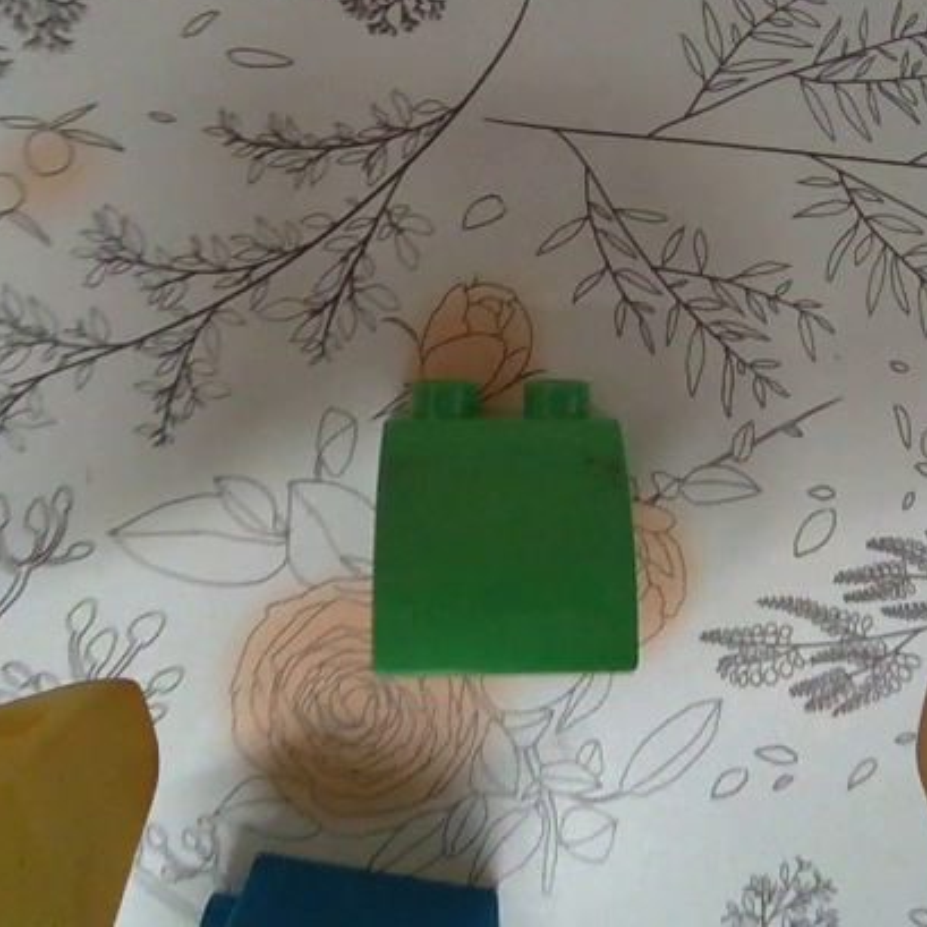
Operator: If a robot sorting these two by position mixed up its rule and ordered them right-to-left instead of left-to-right, which comes first, the blue lego near [286, 891] or the green lego near [504, 513]?
a) the blue lego b) the green lego
Robot: b)
Operator: With the camera held level facing south, which way from centre lies the blue lego near [286, 891], east or west?
a) east b) west
Robot: a)
Operator: If this photo were flipped upside down, would the blue lego near [286, 891] appear below the green lego near [504, 513]?
a) no b) yes
Robot: a)
